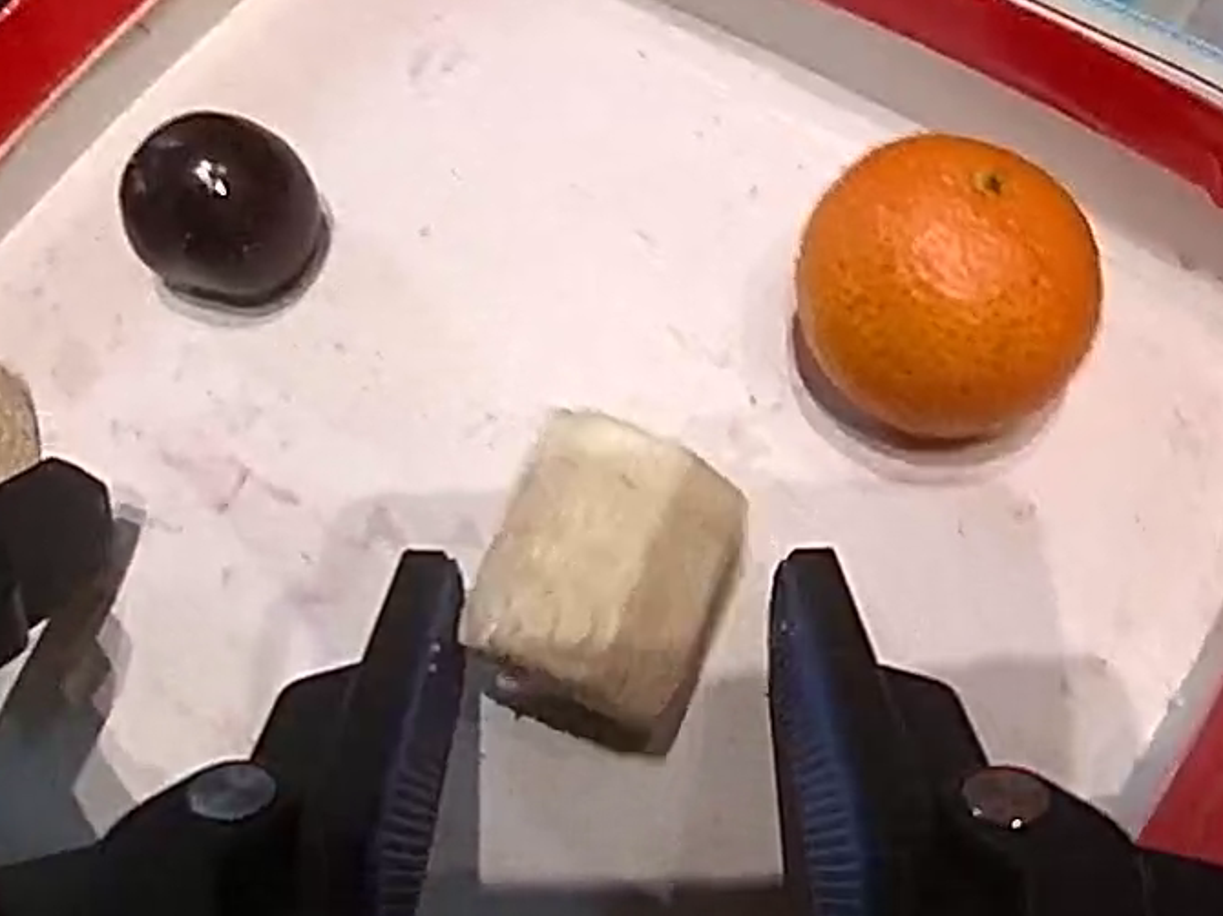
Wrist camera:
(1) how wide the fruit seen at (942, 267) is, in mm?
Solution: 35 mm.
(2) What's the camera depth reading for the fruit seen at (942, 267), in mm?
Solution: 116 mm.
